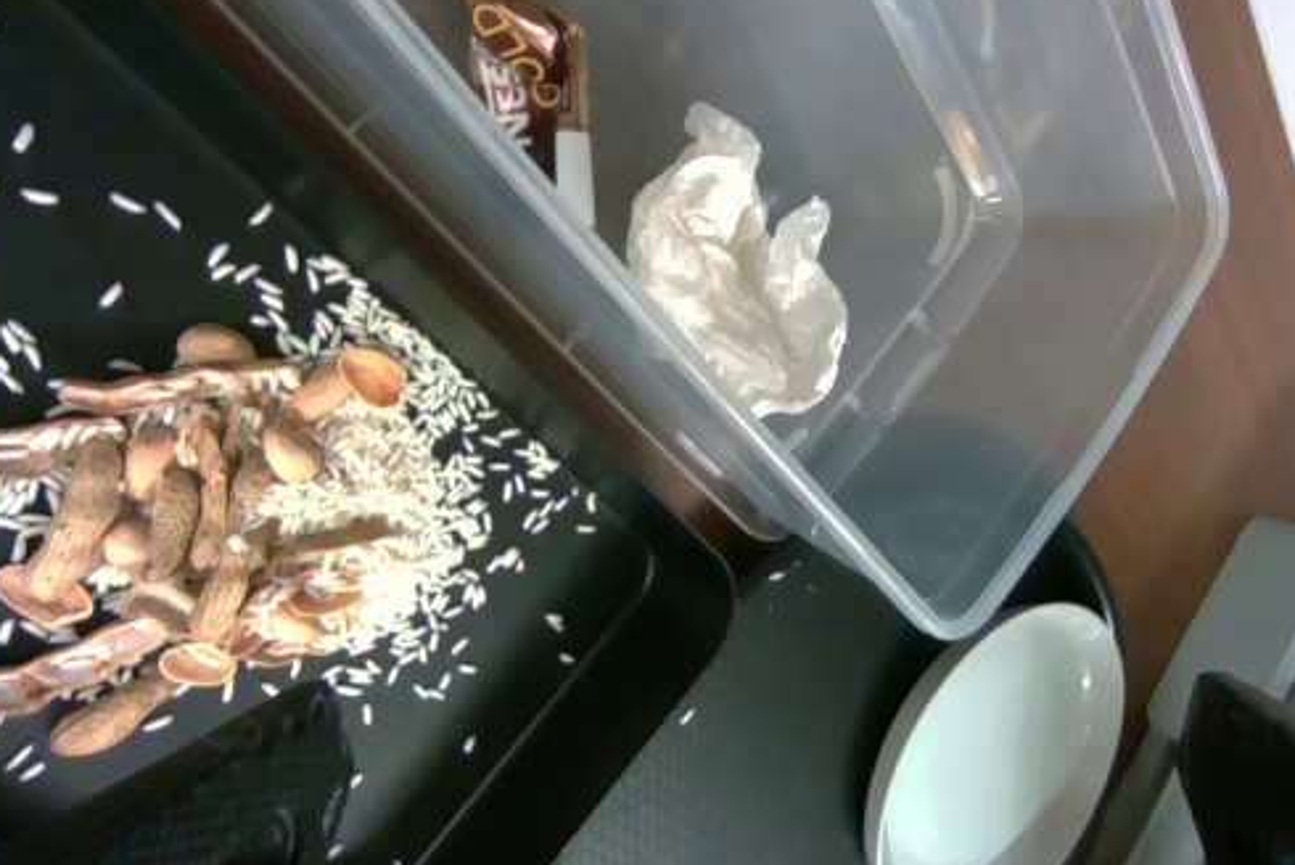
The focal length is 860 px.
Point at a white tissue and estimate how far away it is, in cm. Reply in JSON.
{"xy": [736, 281], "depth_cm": 25.1}
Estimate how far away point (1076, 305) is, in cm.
31.6
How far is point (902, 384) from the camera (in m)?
0.356
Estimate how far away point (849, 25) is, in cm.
31.0
